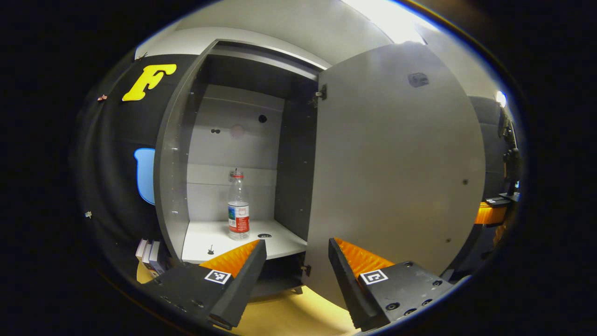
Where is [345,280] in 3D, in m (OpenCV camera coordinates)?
(0.034, 0.087, 0.073)

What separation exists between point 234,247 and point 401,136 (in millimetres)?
497

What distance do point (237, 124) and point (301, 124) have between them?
26.6 centimetres

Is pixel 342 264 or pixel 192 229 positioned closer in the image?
pixel 342 264

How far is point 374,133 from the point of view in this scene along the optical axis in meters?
0.241

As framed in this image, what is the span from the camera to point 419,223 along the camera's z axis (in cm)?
15.6

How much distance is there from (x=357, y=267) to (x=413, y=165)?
0.186 meters

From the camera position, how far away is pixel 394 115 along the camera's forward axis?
0.666ft

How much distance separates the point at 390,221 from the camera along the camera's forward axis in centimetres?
20.1

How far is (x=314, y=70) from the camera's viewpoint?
373mm

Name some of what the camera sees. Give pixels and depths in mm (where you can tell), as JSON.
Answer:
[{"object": "clear red-labelled plastic bottle", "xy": [238, 210]}, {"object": "white shelf", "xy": [205, 235], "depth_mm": 370}]

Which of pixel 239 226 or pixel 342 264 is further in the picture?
pixel 239 226

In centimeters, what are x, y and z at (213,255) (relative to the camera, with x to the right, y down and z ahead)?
(-21.3, 24.6, 27.5)

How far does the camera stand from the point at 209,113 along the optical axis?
47.3 centimetres

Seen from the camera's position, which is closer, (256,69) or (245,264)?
(245,264)

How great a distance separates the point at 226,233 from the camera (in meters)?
0.430

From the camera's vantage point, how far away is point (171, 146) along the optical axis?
223 millimetres

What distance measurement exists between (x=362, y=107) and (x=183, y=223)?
58.9 centimetres
